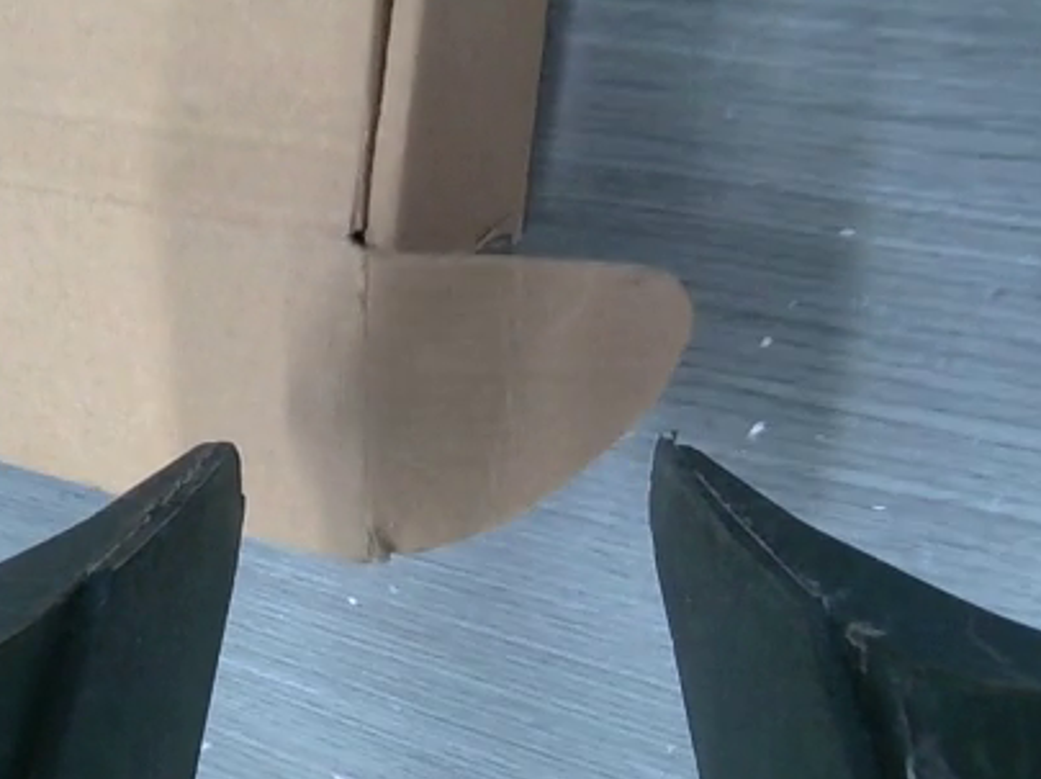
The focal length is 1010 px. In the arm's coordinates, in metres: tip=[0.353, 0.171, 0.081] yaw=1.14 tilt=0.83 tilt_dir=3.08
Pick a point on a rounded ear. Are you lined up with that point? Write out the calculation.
Rounded ear: pixel (530, 379)
Where the gripper would land if lowered straight down: (469, 440)
Offset right in the image ≈ 0.009 m
Offset up in the image ≈ 0.010 m
Image right, in the arm's axes = (cos(yaw), sin(yaw)) = (cos(1.14), sin(1.14)) = (0.418, 0.909)
Image up, in the arm's axes = (-sin(yaw), cos(yaw)) = (-0.909, 0.418)
Move = offset right × image right + offset up × image up = 0.009 × (0.418, 0.909) + 0.010 × (-0.909, 0.418) = (-0.005, 0.012) m
Target = tip + move = (0.353, 0.171) + (-0.005, 0.012) = (0.348, 0.183) m
Length of the move = √((-0.005)² + 0.012²) = 0.013 m
Lined up (within 0.02 m)? 0.013 < 0.02, so yes
